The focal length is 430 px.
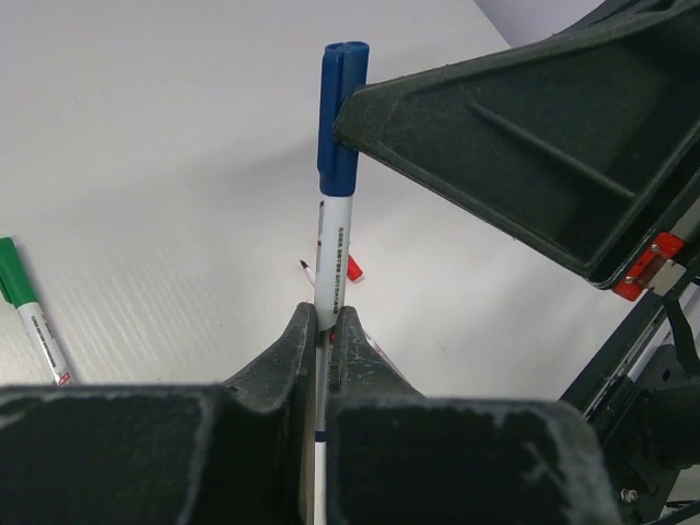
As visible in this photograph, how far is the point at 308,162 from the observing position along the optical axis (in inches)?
13.98

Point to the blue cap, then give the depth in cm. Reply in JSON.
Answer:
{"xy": [339, 173], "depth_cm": 12.2}

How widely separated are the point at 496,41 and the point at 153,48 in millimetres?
448

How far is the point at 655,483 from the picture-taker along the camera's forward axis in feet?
1.17

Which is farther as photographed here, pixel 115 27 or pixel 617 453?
pixel 617 453

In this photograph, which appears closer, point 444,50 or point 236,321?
point 236,321

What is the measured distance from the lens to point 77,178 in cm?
27.2

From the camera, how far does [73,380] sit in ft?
0.74

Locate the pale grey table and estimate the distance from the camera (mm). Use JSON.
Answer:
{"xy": [131, 164], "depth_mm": 291}

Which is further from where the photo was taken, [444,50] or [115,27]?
[444,50]

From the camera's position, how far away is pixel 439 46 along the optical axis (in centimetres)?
51.0

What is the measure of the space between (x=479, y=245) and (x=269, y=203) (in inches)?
7.81

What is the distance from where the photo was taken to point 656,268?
0.11 metres

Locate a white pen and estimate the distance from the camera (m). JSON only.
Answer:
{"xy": [335, 257], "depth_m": 0.133}

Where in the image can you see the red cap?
(354,267)

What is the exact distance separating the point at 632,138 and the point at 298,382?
10.4 centimetres

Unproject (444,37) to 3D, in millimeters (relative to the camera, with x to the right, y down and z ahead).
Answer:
(118, -281, 524)

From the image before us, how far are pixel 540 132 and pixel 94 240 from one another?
10.08 inches

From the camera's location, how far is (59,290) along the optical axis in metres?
0.24

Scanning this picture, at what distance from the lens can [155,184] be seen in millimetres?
292

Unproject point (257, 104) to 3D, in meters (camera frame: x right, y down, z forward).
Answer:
(-0.076, -0.135, 0.358)
